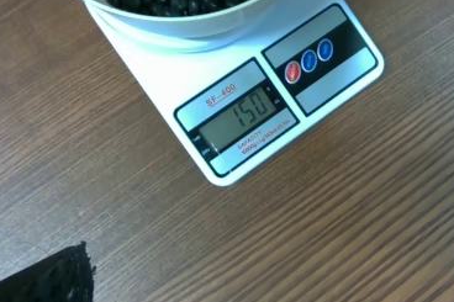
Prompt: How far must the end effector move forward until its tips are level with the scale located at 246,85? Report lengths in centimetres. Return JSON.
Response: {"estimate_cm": 18.7}

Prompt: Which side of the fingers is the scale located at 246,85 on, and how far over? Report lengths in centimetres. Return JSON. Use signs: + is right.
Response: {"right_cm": -2.8}

